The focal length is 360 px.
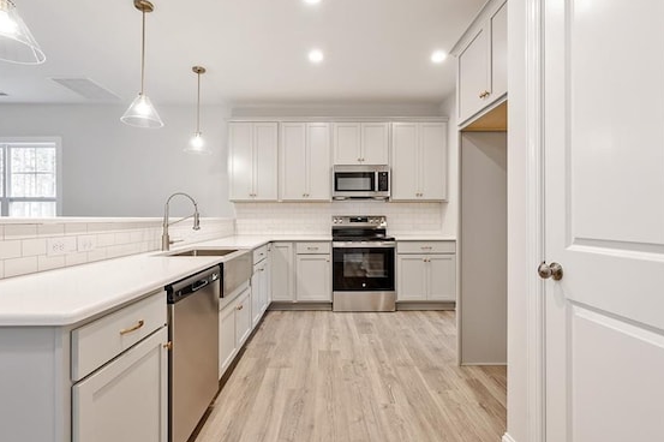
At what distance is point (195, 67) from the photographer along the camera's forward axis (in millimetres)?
3785

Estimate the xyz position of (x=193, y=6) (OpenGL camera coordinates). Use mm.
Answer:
(-1033, 1601, -2710)

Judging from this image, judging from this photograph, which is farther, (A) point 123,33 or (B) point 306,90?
(B) point 306,90

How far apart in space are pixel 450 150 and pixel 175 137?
381cm

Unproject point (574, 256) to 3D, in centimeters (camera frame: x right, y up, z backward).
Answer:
(83, -12, -122)

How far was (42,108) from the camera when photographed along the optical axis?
5.13 meters

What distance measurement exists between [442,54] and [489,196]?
5.41 ft

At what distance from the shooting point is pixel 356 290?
4277mm

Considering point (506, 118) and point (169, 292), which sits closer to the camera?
point (169, 292)

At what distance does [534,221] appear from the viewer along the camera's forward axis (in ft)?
4.63

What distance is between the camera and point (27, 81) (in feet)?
14.0

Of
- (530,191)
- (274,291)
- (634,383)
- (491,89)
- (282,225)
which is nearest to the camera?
(634,383)

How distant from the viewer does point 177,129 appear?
202 inches

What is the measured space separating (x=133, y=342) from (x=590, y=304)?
1532mm

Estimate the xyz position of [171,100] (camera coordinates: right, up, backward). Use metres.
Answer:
(-2.20, 1.64, -4.92)

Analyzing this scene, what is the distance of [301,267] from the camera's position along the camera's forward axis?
14.1 ft

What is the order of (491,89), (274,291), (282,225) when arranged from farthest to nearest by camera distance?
(282,225)
(274,291)
(491,89)

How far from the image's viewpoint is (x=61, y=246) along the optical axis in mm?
1795

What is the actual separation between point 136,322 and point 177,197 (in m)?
4.24

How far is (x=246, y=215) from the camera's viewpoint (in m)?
5.03

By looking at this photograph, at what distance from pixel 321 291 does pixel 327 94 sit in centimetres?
247

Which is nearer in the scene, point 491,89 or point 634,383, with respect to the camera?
point 634,383

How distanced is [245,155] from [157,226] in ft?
7.06
